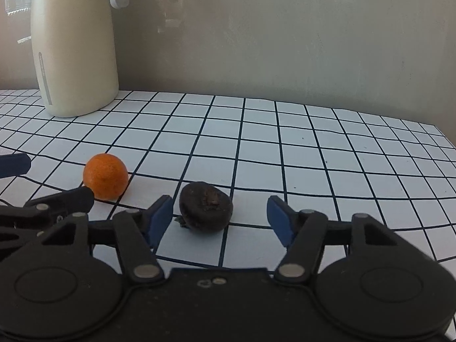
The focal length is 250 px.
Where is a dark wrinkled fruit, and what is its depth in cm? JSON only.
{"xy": [205, 206], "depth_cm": 16.8}
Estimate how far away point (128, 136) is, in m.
0.279
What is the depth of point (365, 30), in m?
0.316
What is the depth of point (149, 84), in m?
0.421
